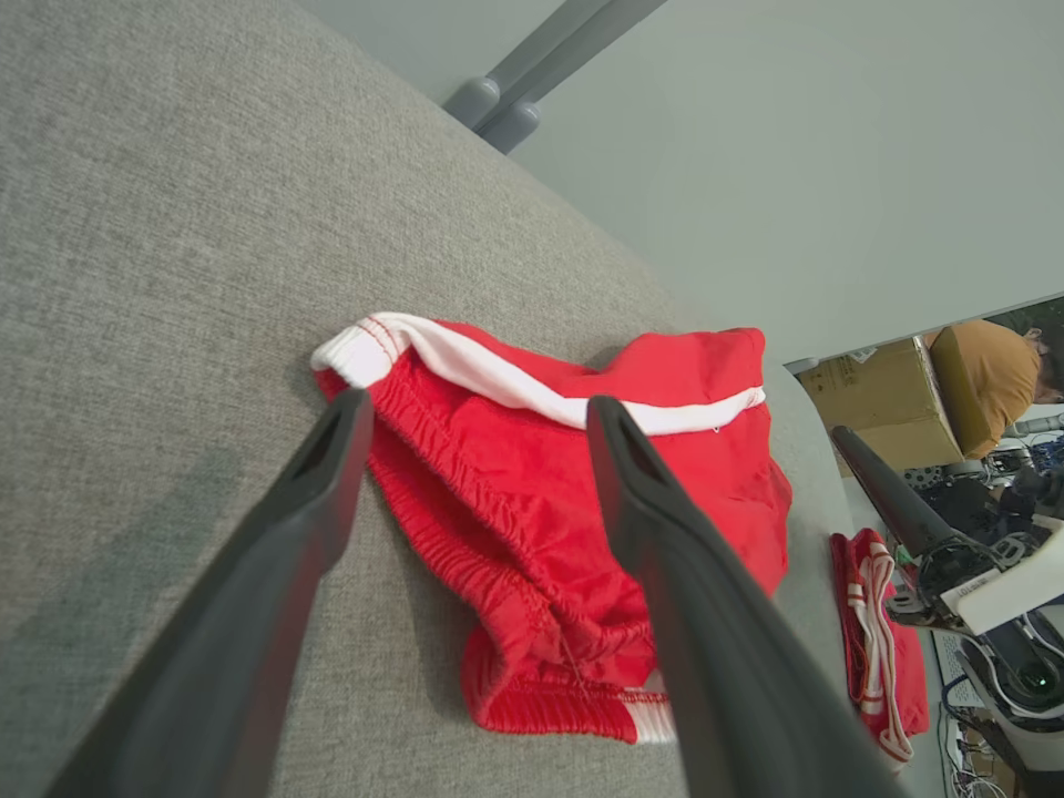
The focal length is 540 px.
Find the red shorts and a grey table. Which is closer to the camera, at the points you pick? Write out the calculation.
Red shorts: at (528, 489), depth ~ 17.3 cm
Grey table: at (30, 276), depth ~ 11.3 cm
Comparison: 11.3 < 17.3
Answer: grey table
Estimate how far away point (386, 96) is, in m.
0.219
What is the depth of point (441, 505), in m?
0.159
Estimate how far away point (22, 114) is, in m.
0.121
